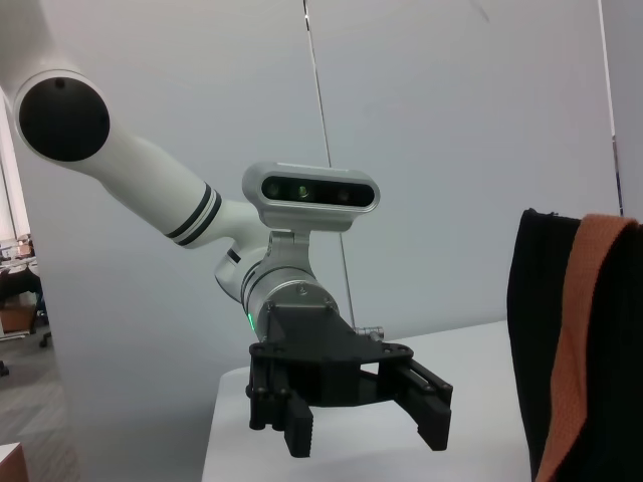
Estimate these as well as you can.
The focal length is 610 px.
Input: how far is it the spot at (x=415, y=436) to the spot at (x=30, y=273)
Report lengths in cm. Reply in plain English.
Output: Somewhere around 363.1 centimetres.
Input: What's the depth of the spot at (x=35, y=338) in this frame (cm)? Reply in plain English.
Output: 368.5 centimetres, roughly.
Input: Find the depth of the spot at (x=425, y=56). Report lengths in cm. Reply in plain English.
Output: Depth: 81.1 centimetres.
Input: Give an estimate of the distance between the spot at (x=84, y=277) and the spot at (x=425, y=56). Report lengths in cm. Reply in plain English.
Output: Estimated: 53.1 centimetres.
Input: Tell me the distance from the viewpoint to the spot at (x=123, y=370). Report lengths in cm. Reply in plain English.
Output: Close to 81.1 centimetres.
